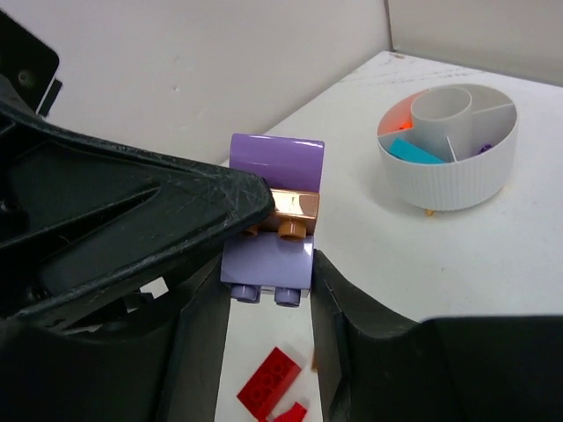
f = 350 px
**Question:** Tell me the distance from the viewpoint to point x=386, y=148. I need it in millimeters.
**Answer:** 423 millimeters.

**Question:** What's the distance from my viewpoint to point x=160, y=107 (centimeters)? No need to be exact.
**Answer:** 60 centimeters.

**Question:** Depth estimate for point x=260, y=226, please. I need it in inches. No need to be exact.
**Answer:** 5 inches.

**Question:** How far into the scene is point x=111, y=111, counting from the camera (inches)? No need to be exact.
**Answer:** 22 inches.

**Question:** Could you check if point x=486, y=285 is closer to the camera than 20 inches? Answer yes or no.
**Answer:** Yes.

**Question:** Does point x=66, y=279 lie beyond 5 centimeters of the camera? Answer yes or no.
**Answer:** Yes.

